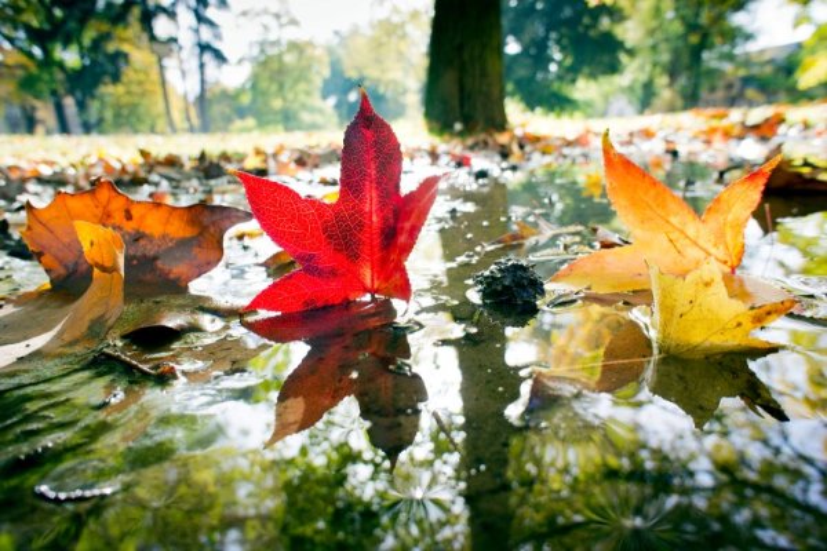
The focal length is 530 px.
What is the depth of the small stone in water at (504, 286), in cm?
28.2
